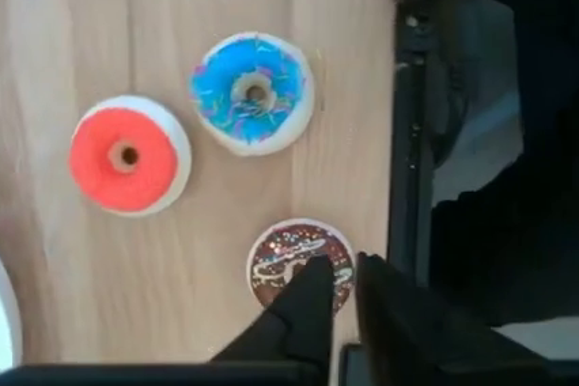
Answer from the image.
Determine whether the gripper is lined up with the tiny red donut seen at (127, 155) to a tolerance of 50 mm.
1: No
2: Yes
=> 1
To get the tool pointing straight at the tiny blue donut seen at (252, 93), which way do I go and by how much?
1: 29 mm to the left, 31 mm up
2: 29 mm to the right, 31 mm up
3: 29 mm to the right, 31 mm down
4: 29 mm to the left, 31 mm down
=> 1
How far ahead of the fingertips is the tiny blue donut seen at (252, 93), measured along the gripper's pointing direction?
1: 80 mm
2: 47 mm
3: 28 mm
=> 1
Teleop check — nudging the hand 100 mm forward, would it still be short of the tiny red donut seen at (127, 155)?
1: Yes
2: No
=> 2
